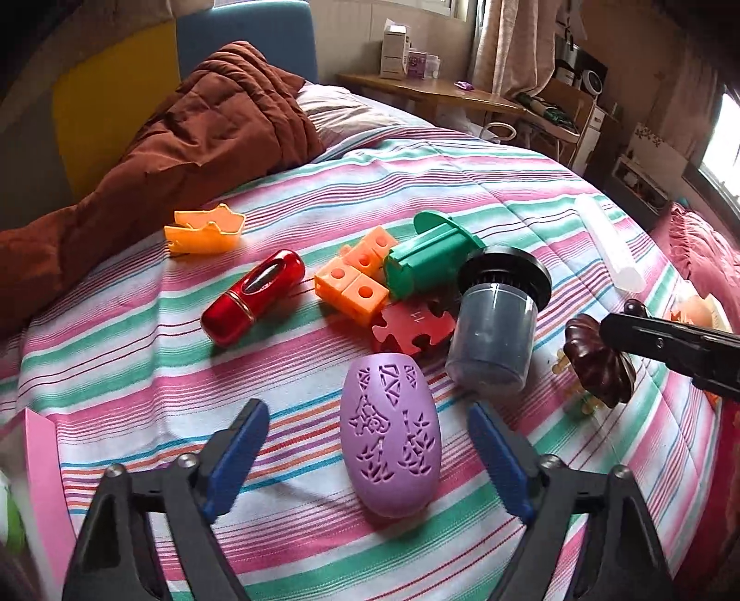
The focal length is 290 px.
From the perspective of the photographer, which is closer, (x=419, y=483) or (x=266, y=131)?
(x=419, y=483)

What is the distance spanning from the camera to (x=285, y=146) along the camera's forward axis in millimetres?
262

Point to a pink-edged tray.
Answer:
[42,467]

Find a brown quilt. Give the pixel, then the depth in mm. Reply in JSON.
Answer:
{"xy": [185, 139], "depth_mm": 211}

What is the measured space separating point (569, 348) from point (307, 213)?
0.213 meters

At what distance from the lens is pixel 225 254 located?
192mm

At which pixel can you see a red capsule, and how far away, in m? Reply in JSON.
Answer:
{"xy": [255, 296], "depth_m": 0.147}

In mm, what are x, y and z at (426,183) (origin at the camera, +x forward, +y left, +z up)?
(259, -60, 141)

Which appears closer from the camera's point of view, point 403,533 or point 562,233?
point 403,533

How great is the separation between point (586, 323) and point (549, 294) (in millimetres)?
34

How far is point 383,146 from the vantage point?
0.323 metres

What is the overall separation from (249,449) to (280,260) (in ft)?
0.365

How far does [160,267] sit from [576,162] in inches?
87.50

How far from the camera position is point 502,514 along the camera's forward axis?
103 millimetres

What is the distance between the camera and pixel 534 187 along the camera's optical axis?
302 millimetres

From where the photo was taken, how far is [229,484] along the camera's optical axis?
0.221 feet

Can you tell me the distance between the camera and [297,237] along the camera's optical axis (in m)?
0.203

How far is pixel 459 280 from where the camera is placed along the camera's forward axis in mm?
153

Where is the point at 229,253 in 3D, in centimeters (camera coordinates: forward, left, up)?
(19.2, 10.4, 5.3)

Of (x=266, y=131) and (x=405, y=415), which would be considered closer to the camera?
(x=405, y=415)
